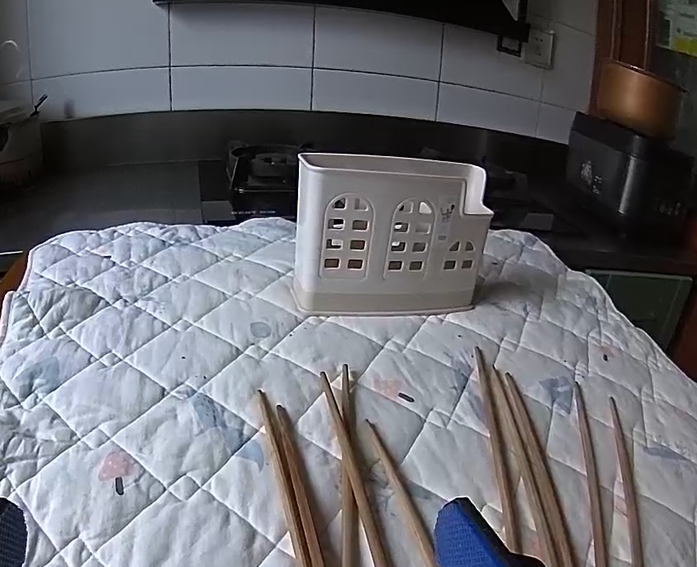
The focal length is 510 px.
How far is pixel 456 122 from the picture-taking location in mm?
1305

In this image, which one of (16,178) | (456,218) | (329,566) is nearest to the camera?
(329,566)

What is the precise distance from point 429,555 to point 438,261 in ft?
1.001

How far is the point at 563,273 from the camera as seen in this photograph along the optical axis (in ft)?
2.252

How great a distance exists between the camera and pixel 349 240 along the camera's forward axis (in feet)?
1.528

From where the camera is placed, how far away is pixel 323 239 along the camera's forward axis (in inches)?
18.13

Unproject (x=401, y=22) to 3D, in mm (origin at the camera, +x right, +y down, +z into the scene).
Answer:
(162, -645, 1148)

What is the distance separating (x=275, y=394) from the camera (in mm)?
371

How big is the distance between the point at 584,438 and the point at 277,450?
24.8 cm

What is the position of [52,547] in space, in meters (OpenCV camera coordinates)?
(-0.160, 0.146, 0.220)

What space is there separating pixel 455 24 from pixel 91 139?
90.6cm

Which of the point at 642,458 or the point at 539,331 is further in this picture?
the point at 539,331

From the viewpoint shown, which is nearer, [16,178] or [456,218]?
[456,218]

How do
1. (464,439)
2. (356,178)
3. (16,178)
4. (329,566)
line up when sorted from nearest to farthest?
1. (329,566)
2. (464,439)
3. (356,178)
4. (16,178)

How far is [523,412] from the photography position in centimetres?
38.9

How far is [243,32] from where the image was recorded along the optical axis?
1.064 metres

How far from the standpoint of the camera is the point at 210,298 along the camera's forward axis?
494 mm

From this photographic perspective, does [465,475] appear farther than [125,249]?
No

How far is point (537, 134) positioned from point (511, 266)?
2.896 ft

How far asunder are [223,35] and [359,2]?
318 mm

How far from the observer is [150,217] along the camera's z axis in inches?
29.86

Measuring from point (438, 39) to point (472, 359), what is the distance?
1016mm

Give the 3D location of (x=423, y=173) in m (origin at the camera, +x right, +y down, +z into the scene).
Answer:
(0.080, -0.114, 0.516)
